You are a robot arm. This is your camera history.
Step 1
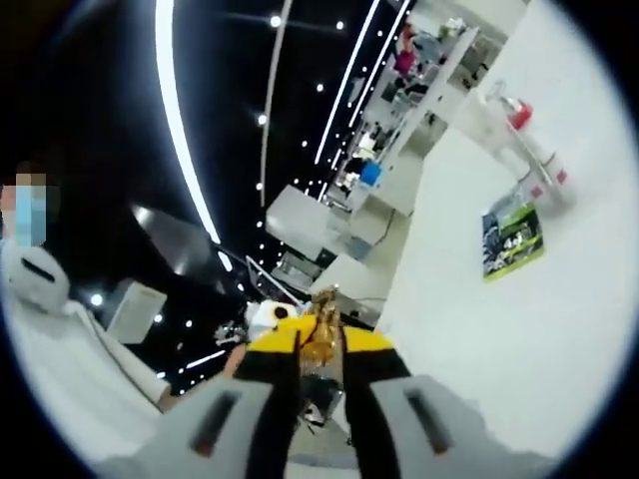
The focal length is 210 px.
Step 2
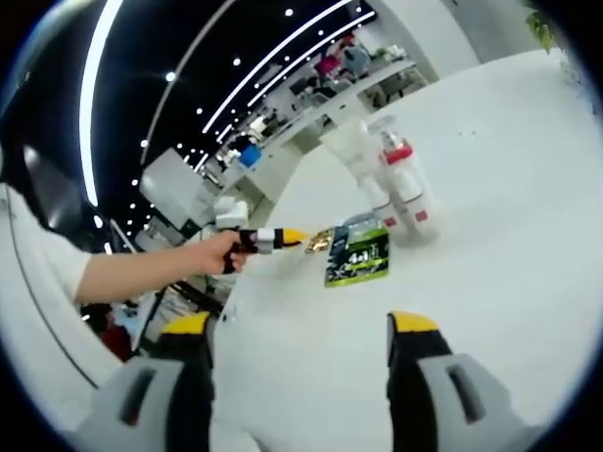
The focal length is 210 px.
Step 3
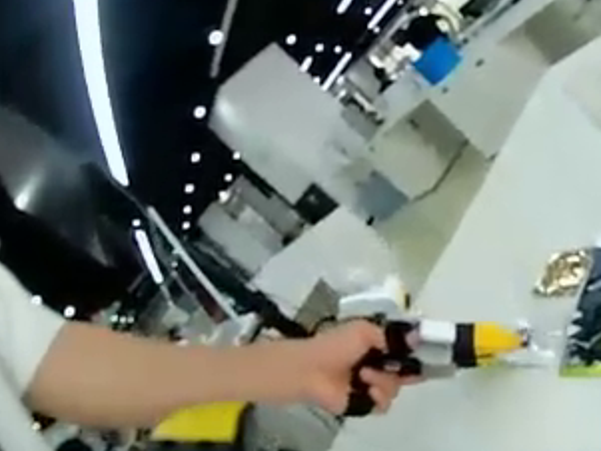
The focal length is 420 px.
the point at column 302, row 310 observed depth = 2.0 meters
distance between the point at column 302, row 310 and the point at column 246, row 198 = 3.3 meters
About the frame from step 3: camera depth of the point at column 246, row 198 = 5.2 meters
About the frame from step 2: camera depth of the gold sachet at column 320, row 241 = 0.4 meters
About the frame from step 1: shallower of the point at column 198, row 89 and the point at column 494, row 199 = the point at column 494, row 199
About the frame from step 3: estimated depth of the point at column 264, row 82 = 4.4 meters
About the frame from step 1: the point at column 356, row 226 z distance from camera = 3.8 meters
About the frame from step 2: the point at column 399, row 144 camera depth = 0.2 meters
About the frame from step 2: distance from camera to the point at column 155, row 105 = 2.3 meters
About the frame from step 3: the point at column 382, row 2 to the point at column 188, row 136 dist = 2.9 meters
